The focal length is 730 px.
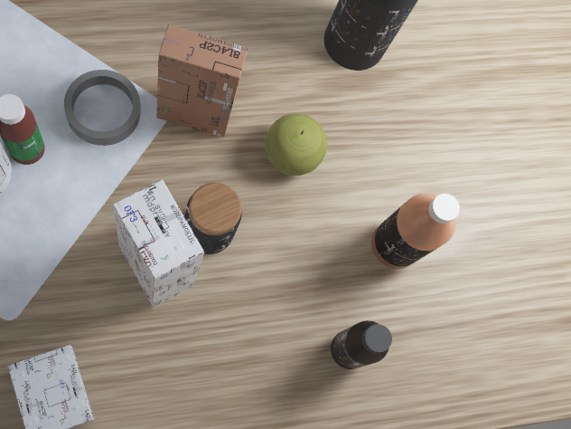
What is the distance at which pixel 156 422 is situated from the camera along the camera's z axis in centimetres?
84.6

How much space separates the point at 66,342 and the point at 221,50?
0.38 metres

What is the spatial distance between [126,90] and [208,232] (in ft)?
0.81

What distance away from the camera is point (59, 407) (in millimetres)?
805

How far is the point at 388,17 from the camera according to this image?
0.89 metres

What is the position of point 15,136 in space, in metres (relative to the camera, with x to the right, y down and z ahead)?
(-0.303, -0.088, 0.815)

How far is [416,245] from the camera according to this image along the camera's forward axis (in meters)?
0.84

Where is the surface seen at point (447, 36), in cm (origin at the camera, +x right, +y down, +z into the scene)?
(23.3, -25.5, 106.2)

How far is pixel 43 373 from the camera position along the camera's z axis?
812mm

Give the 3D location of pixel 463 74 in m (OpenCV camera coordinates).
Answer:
(0.251, -0.198, 1.049)

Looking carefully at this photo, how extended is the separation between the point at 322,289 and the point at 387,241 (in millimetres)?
103

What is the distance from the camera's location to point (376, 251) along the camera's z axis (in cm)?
94.0

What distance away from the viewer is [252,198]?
94.2 centimetres

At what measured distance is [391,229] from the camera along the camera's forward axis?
0.88 metres

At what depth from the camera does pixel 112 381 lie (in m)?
0.85

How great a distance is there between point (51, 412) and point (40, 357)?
0.06 meters
